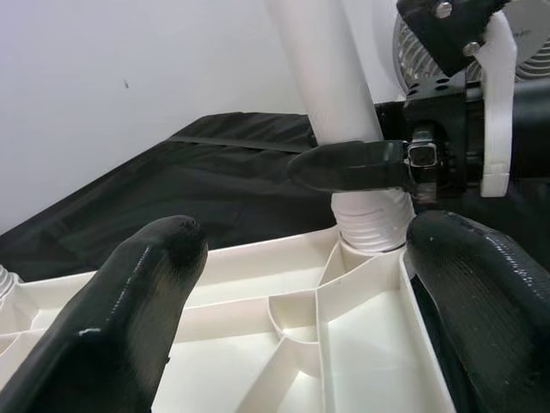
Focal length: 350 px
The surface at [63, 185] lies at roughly 49.8 cm from the camera.
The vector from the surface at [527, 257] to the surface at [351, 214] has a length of 14.8 cm.
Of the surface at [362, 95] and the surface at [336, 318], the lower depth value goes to the surface at [362, 95].
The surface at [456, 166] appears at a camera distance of 16.6 cm.
